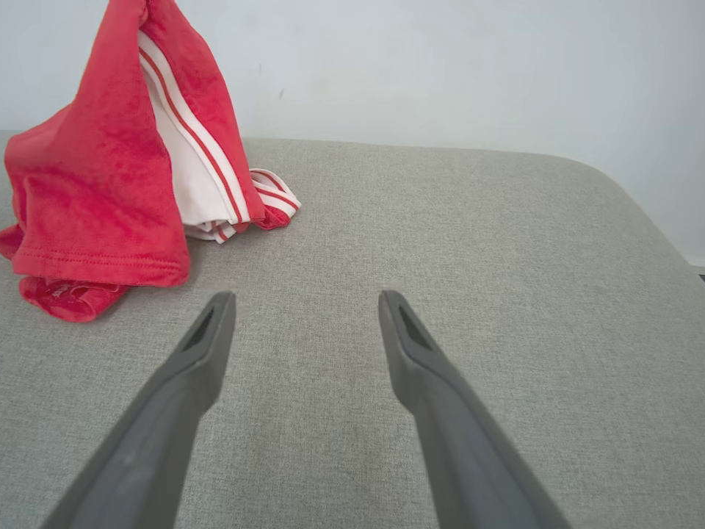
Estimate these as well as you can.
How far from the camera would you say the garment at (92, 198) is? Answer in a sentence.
The distance from the camera to the garment at (92, 198) is 21.0 cm.
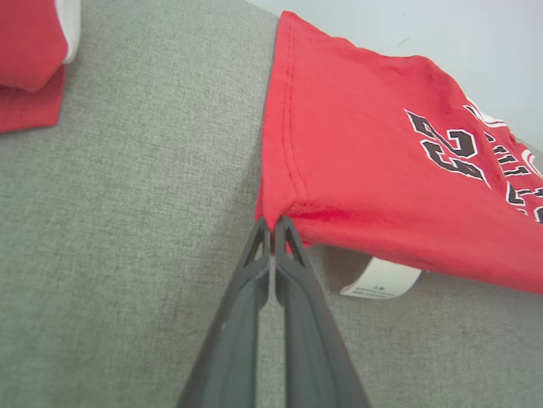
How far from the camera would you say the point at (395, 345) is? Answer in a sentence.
The distance from the camera to the point at (395, 345) is 14.4 cm.
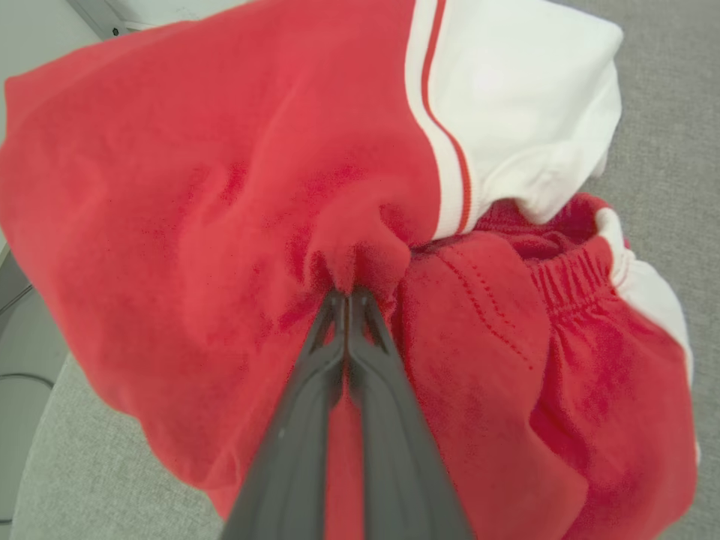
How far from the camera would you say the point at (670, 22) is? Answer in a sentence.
The distance from the camera to the point at (670, 22) is 17.5 cm.
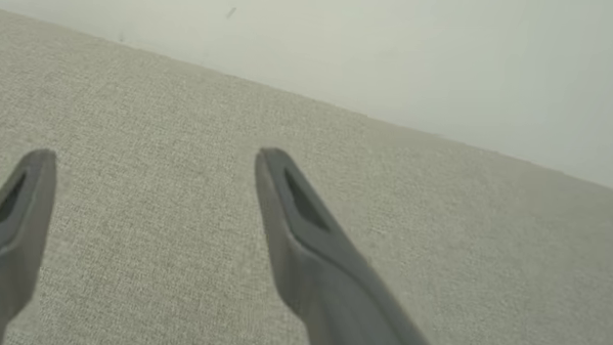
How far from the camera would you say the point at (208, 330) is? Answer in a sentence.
The distance from the camera to the point at (208, 330) is 21.3 cm.
